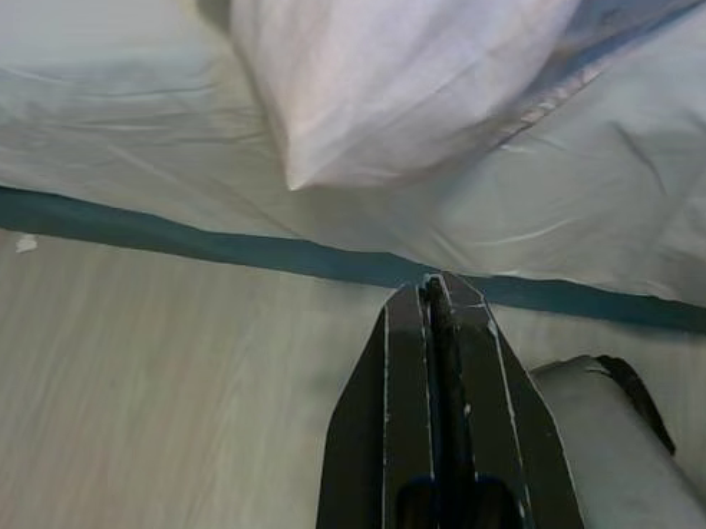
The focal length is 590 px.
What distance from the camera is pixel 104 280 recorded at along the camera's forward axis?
0.859 meters

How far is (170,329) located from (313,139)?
639mm

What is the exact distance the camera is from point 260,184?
1.492ft

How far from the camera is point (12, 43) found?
0.453 metres

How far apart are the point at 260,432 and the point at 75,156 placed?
38.1 cm

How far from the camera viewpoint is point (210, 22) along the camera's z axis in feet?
1.229

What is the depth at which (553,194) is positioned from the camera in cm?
33.2

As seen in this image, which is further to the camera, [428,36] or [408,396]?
[428,36]

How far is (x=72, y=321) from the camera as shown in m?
0.850

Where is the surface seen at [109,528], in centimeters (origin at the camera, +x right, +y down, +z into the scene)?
(-29.0, 31.5, 72.7)

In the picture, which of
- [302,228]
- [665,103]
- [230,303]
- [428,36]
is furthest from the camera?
[230,303]

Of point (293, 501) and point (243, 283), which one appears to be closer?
point (293, 501)

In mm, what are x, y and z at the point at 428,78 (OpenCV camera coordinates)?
(26, -64, 198)

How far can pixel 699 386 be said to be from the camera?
0.602 meters

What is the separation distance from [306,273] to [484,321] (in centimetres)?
67.8

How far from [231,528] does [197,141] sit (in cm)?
47.0

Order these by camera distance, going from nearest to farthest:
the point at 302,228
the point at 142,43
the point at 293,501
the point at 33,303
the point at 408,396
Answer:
the point at 408,396 < the point at 142,43 < the point at 302,228 < the point at 293,501 < the point at 33,303

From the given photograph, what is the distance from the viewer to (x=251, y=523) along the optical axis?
2.240 feet

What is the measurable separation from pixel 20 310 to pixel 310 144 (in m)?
0.825

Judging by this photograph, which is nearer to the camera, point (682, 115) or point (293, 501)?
point (682, 115)

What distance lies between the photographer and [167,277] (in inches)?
32.65

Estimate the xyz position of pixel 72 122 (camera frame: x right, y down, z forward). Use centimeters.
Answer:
(-21.4, -10.9, 45.5)

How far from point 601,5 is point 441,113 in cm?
6.7
